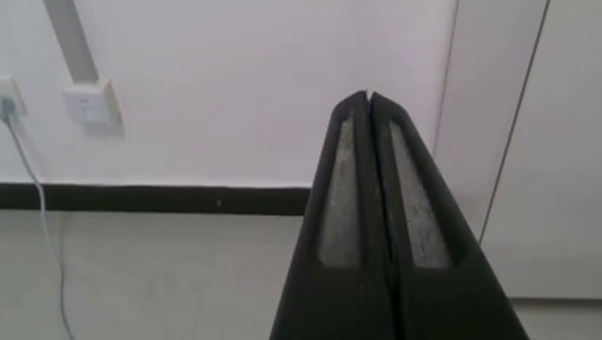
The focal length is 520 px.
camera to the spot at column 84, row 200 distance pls Somewhere near 108.7 cm.
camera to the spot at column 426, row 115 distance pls Somewhere near 91.7 cm.
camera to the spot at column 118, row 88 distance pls Somewhere near 91.6 cm.
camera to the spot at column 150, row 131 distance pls Somewhere near 97.8 cm.
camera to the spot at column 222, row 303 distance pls Somewhere near 97.5 cm.
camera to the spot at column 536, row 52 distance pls Somewhere near 50.4 cm.
